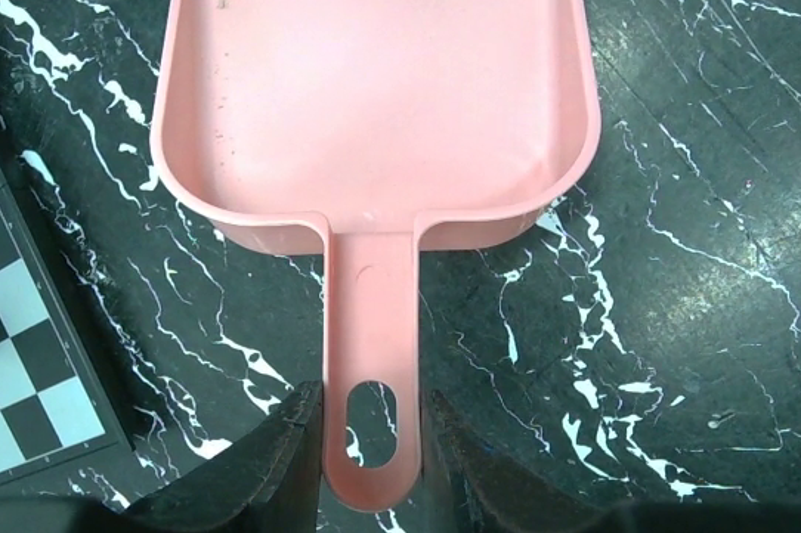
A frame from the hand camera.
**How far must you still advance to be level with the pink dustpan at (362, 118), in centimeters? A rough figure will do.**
7 centimeters

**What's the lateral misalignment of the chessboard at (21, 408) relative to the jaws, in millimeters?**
left: 211 millimeters

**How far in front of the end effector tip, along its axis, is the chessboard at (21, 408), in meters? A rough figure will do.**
0.10 meters

